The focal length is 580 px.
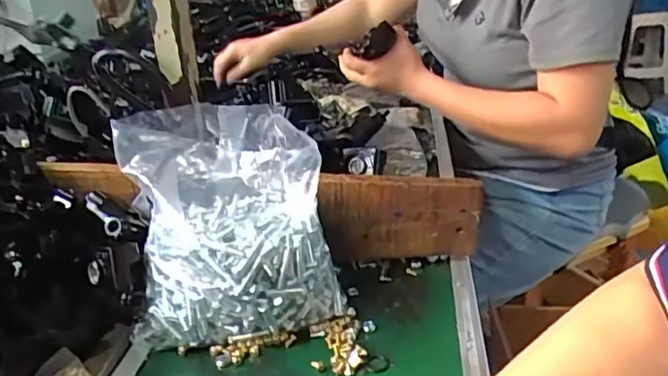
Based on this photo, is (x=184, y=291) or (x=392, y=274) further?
(x=392, y=274)

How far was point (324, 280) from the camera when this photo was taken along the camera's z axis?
1.566 feet

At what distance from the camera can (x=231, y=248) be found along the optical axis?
16.68 inches

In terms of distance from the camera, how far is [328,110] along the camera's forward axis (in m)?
0.912

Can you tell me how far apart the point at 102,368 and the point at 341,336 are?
0.183 m

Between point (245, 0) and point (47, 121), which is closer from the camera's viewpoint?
point (47, 121)

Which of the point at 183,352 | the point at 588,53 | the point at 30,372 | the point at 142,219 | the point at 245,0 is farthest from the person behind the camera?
the point at 245,0

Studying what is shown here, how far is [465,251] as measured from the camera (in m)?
0.536

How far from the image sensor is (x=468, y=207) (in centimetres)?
51.5

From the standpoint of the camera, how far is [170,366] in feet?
1.469

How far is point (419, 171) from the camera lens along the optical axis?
2.371ft

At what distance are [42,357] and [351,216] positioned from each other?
0.903ft

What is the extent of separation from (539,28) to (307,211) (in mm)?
434

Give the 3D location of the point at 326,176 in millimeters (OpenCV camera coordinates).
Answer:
(-7, -10, 516)

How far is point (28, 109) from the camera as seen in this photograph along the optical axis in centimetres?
69.7

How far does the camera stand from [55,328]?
1.444ft

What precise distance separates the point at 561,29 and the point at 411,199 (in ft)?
1.101

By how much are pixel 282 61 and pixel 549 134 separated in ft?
1.779

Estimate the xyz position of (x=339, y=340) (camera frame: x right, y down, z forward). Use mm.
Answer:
(4, 121, 457)

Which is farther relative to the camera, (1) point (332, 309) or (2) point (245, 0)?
(2) point (245, 0)

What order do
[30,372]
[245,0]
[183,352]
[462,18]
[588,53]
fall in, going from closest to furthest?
[30,372] < [183,352] < [588,53] < [462,18] < [245,0]

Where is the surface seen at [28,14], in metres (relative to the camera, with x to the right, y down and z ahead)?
(-0.647, -0.366, 1.219)

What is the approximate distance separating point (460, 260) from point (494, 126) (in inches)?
10.30
